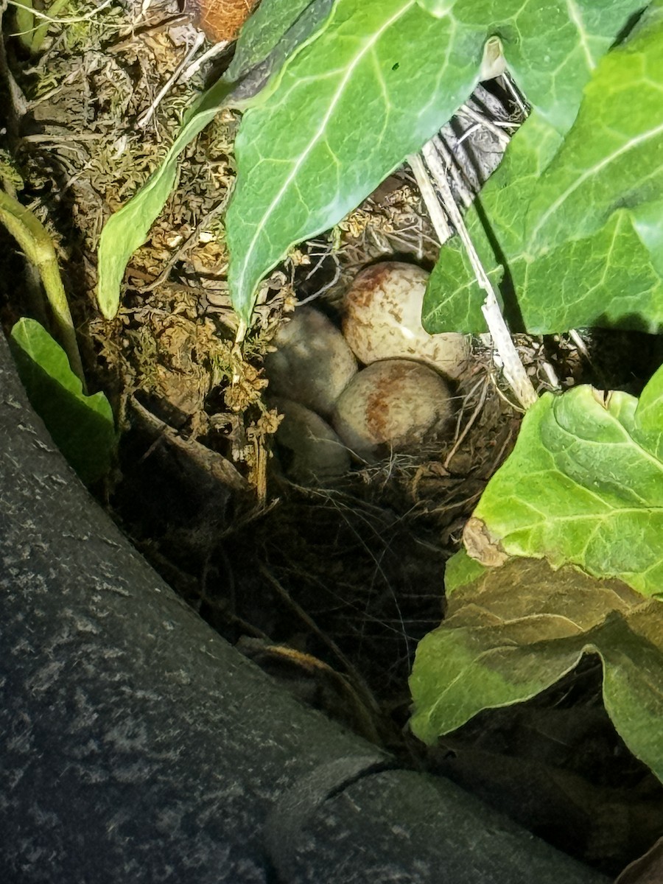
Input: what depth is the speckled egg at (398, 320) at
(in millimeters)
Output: 188 millimeters.
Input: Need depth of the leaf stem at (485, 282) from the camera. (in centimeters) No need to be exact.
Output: 16 centimeters.
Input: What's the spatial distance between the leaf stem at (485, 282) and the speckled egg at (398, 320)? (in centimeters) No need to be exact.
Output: 3 centimeters.
